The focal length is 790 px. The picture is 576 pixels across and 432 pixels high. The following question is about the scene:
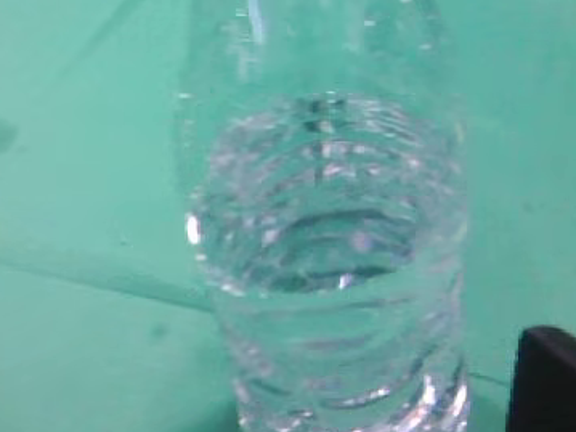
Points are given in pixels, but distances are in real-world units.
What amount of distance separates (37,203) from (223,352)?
11.7 cm

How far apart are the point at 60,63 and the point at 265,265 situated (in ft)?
0.982

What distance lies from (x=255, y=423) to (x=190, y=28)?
0.267 metres

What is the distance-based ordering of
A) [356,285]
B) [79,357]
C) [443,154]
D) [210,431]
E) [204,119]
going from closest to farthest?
1. [356,285]
2. [210,431]
3. [79,357]
4. [443,154]
5. [204,119]

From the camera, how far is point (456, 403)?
203 mm

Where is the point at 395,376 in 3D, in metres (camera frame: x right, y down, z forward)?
(0.021, 0.032, 0.166)

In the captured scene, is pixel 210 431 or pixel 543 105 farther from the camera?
pixel 543 105

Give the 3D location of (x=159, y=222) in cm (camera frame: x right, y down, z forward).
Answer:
(-5.0, 0.3, 30.6)

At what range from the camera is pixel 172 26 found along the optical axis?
410 millimetres

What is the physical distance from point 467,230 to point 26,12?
0.298m

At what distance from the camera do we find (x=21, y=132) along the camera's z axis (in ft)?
1.184

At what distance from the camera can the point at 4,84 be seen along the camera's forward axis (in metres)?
0.393

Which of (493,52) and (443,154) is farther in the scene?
(493,52)

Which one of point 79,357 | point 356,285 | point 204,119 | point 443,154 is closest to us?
point 356,285

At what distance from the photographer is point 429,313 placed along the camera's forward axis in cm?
15.8

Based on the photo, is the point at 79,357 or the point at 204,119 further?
the point at 204,119

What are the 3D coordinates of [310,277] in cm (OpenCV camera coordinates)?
(0.4, 1.0, 13.8)

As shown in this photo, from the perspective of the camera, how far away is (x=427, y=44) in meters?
0.366

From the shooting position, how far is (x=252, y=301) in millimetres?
143

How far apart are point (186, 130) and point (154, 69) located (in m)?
0.057

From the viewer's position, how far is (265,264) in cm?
13.7

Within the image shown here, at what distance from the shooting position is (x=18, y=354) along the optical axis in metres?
0.270

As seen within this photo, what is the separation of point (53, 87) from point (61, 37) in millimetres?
48
